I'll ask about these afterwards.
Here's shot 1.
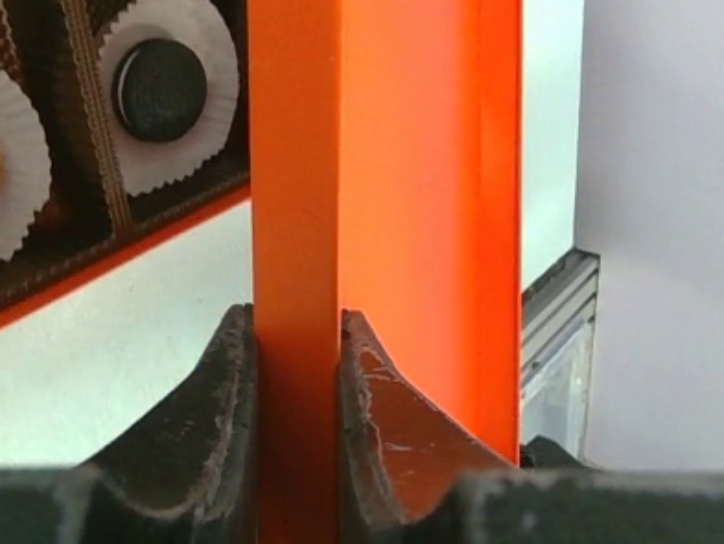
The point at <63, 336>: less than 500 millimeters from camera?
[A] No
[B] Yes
[B] Yes
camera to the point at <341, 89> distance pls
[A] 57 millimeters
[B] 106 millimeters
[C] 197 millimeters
[B] 106 millimeters
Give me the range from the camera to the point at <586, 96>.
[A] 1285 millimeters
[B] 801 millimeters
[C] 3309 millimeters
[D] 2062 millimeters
[B] 801 millimeters
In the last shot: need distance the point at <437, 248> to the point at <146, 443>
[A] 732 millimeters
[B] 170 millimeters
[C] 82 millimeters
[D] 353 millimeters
[B] 170 millimeters
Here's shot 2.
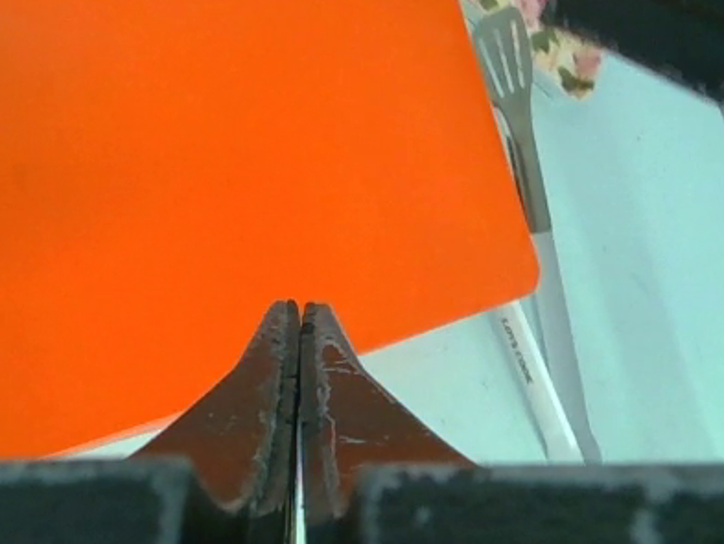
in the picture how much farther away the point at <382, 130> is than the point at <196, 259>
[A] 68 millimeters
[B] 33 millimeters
[A] 68 millimeters
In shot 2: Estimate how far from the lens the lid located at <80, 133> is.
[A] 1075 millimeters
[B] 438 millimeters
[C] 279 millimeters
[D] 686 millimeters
[C] 279 millimeters
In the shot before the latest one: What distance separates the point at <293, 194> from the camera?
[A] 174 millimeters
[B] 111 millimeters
[B] 111 millimeters
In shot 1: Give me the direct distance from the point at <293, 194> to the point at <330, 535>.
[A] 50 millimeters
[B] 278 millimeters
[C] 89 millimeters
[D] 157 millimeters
[A] 50 millimeters
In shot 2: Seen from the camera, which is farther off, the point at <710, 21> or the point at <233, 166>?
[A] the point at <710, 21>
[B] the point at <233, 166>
[B] the point at <233, 166>
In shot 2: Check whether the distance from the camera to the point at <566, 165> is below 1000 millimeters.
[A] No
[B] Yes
[B] Yes
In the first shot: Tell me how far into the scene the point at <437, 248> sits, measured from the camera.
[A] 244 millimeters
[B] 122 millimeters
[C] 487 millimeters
[A] 244 millimeters
